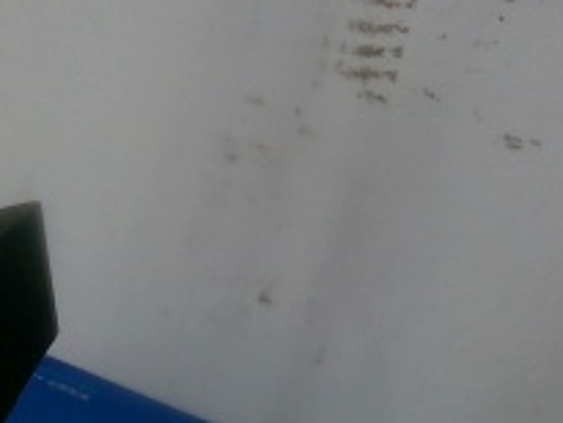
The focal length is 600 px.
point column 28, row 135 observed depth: 34 centimetres
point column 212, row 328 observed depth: 32 centimetres
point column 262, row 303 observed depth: 32 centimetres
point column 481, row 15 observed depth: 28 centimetres
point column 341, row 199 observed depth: 30 centimetres
